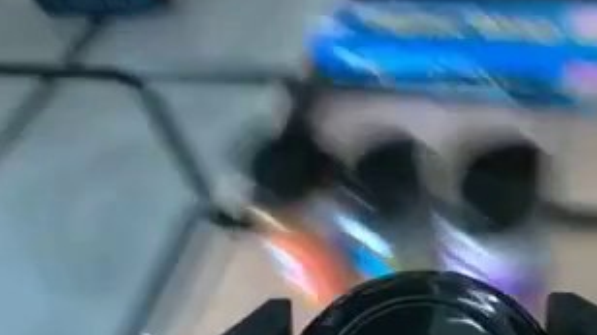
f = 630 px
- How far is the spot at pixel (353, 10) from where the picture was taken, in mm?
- From the viewpoint of this photo, the spot at pixel (353, 10) is 509 mm away.
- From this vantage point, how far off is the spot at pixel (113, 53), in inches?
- In camera coordinates, the spot at pixel (113, 53) has a depth of 86.1 in.
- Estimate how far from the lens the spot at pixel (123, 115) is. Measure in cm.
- The spot at pixel (123, 115) lies at roughly 194.9 cm from the camera.
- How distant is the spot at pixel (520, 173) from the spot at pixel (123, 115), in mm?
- The actual distance between the spot at pixel (123, 115) and the spot at pixel (520, 173) is close to 1819 mm.
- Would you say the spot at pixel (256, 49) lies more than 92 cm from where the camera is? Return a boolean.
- true
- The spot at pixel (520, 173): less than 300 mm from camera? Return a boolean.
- true
